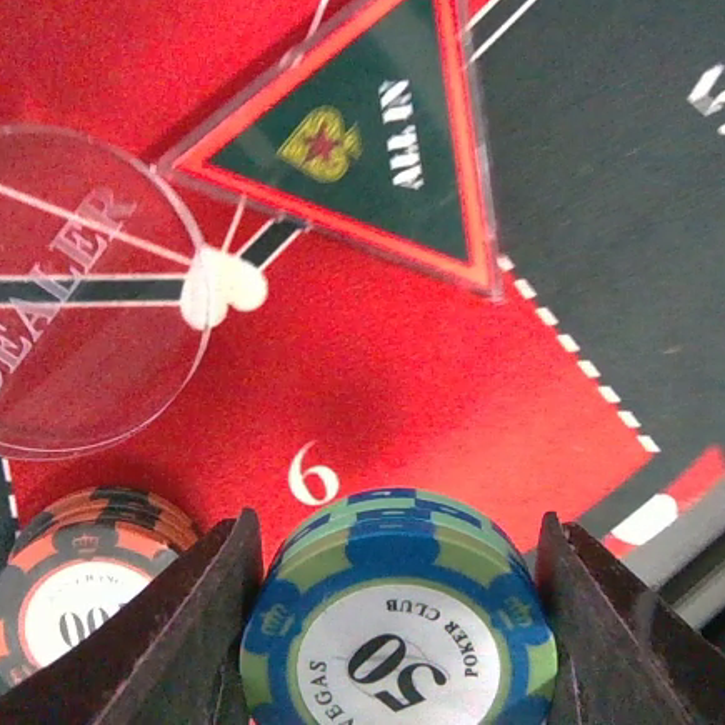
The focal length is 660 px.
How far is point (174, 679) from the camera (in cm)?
6.3
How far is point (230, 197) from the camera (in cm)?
11.6
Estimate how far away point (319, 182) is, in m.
0.12
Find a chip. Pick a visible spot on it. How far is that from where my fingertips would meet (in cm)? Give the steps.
Where the fingertips would meet: pixel (401, 555), depth ≈ 9.6 cm
Chip: pixel (392, 617), depth ≈ 7.7 cm
Ahead = object depth - fingertip depth = 7.7 - 9.6 = -1.9 cm
Right of the fingertips ≈ -0.1 cm
Down from the fingertips ≈ 0.1 cm
Total distance = sqrt(ahead^2 + right^2 + down^2) = sqrt((-1.9)^2 + (-0.1)^2 + 0.1^2) = 1.9 cm
